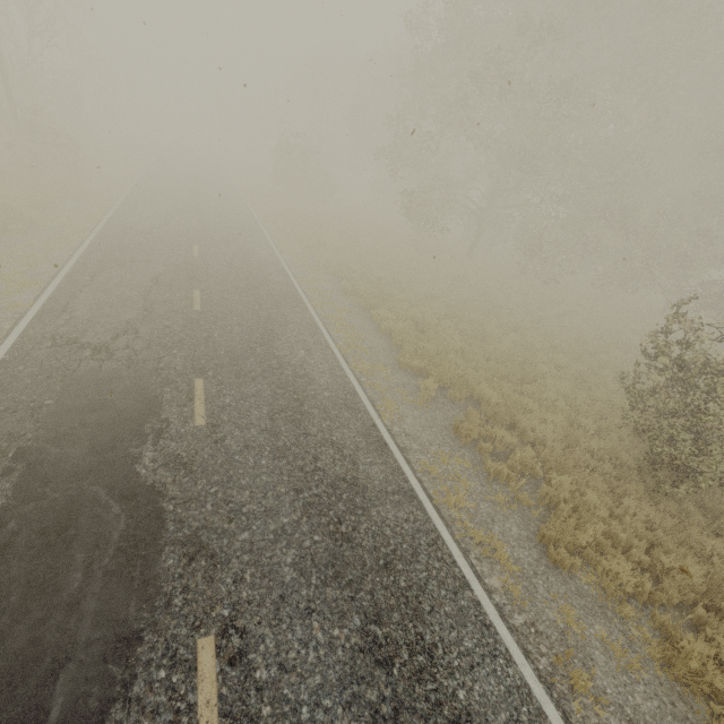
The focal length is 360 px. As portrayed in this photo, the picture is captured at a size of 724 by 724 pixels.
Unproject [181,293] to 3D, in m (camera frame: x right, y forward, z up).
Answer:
(-5.55, 11.14, 2.11)

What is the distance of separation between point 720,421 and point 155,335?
484 inches

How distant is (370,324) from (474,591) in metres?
9.22

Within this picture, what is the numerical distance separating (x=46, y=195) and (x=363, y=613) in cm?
2198

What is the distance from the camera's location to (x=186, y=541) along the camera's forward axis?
4809 millimetres

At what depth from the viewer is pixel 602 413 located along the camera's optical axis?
35.9ft

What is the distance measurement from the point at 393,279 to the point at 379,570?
1406 cm

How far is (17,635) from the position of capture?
3.68m

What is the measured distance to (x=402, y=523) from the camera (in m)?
5.90

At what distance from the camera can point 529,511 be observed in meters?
7.00

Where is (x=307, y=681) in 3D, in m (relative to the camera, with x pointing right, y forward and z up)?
(-0.58, 3.85, -3.40)

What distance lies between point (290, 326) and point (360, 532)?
273 inches

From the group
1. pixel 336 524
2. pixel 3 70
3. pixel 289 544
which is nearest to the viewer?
pixel 289 544

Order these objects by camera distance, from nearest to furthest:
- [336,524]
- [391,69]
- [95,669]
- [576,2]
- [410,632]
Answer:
[95,669] < [410,632] < [336,524] < [576,2] < [391,69]

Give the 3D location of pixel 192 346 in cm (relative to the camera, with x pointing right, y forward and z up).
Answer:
(-410, 878, 37)

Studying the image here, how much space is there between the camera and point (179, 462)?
5855 mm

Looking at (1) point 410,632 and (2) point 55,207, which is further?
(2) point 55,207

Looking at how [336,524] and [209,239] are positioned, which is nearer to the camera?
[336,524]

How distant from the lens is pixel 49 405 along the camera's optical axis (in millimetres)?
6336

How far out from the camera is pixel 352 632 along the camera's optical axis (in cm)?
434

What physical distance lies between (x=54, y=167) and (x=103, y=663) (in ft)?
86.6

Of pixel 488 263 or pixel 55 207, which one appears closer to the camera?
pixel 55 207
